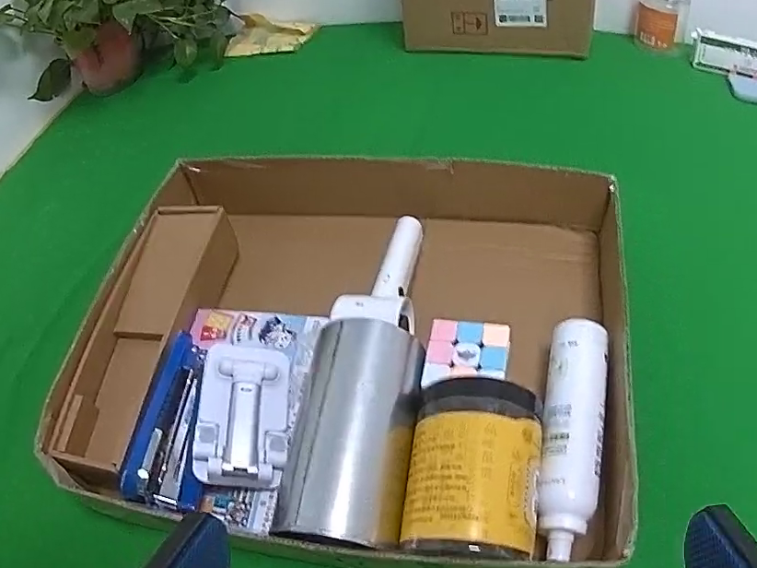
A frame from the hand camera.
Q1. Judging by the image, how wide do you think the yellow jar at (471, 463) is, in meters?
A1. 0.082 m.

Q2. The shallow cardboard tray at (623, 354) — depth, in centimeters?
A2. 40.2 cm.

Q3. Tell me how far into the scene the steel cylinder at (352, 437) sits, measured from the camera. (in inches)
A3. 13.9 in.

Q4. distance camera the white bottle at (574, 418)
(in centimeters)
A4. 38.9 cm.

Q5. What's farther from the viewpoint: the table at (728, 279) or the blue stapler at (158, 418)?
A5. The table.

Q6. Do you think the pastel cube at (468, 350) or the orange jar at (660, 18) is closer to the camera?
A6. The pastel cube.

